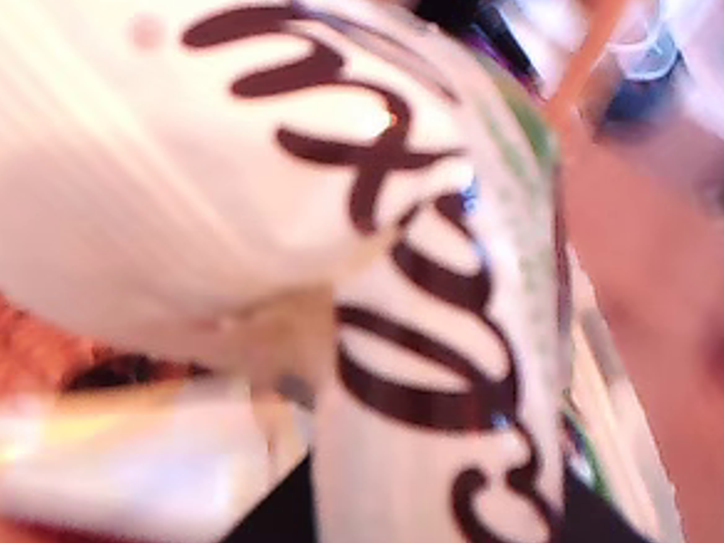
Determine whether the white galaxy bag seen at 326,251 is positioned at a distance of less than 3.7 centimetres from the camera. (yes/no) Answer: no
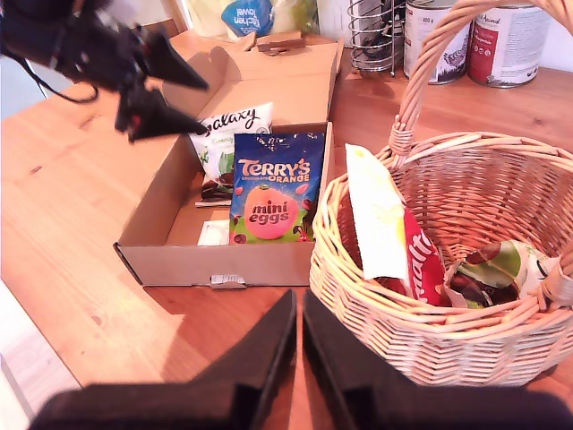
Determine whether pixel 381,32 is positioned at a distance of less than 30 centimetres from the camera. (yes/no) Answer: no
